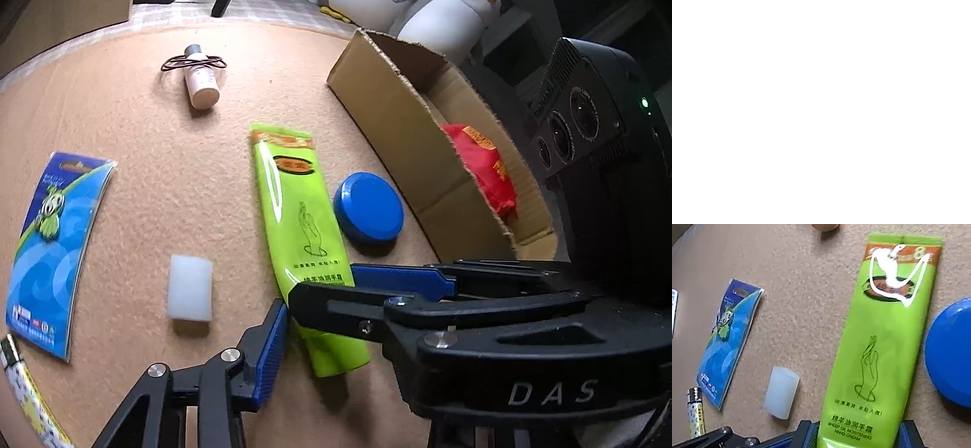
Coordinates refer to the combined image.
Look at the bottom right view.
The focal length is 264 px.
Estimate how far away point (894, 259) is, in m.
0.137
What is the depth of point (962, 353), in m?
0.107
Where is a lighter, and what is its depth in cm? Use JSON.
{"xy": [696, 412], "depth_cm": 22.1}
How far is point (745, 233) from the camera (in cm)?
24.3
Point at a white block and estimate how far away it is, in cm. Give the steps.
Position in the image: (781, 390)
Endpoints: (773, 417), (788, 368)
Size in the image = sqrt((788 - 773)^2 + (417 - 368)^2) = 51 px
Physical size ≈ 3.3 cm
Depth = focal length * physical size / size in the image = 264 * 3.3 / 51 = 17.1 cm
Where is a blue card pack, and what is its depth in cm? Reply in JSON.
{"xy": [728, 341], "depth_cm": 21.0}
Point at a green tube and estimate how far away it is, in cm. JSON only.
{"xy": [875, 353], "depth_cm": 12.7}
